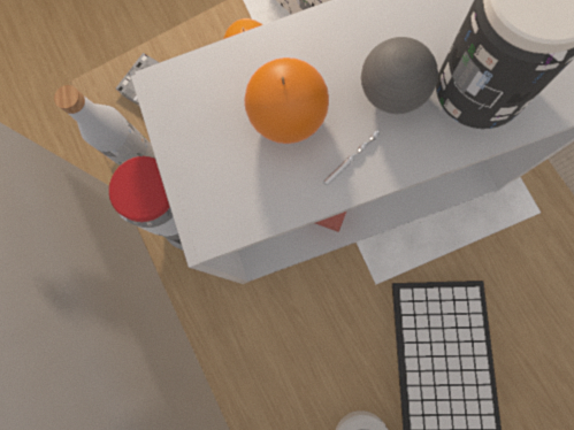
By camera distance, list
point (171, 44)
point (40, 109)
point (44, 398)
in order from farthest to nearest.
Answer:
point (40, 109) > point (171, 44) > point (44, 398)

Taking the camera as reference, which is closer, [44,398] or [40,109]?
[44,398]

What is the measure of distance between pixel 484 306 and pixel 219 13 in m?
0.645

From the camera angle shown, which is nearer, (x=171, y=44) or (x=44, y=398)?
(x=44, y=398)

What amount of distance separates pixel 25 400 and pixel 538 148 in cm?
66.9

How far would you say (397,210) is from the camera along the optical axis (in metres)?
0.731

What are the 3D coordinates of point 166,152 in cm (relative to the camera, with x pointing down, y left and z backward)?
(-6.1, 11.7, -46.0)

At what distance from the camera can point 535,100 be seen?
1.456ft

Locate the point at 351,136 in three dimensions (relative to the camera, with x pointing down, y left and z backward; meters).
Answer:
(-0.074, -0.061, -0.450)

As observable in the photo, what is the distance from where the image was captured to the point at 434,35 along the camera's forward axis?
0.464m

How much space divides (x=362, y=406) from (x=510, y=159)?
0.400 meters

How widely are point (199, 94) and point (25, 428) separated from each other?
1.353 feet

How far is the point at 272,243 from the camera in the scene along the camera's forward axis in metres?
0.735

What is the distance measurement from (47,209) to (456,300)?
0.705 metres

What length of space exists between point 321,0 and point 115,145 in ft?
1.194

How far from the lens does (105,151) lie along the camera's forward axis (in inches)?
26.38

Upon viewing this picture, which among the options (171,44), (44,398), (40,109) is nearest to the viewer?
(44,398)

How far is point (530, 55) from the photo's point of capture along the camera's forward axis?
0.316 m

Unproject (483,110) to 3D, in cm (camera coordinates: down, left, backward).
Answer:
(-8.7, -16.5, -40.1)

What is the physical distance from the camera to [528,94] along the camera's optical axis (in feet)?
1.209

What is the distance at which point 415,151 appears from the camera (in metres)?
0.443

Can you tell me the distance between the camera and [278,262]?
72.9 cm

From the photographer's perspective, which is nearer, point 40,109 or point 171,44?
point 171,44
